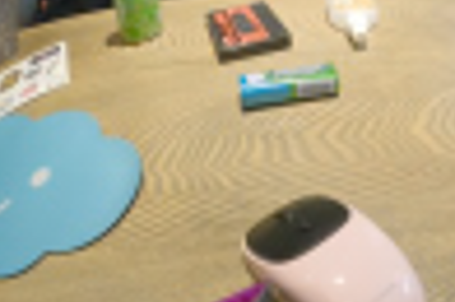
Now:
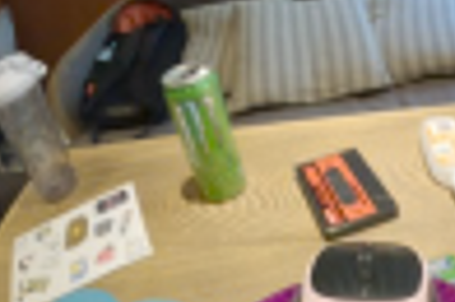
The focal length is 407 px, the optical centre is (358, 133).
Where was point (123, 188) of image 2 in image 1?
[57, 44]
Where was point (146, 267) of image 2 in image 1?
[60, 92]
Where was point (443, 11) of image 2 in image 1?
out of view
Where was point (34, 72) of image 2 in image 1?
out of view
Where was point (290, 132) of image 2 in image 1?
out of view
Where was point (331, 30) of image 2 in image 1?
out of view
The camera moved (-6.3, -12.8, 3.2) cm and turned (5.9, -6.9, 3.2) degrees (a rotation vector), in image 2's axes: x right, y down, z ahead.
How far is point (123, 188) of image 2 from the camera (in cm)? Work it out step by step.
Match in image 1: (57, 44)
Lens distortion: too large to triangulate
Estimated depth ≈ 48.3 cm
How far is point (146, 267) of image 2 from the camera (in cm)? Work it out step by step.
Match in image 1: (60, 92)
Lens distortion: too large to triangulate
Estimated depth ≈ 36.3 cm
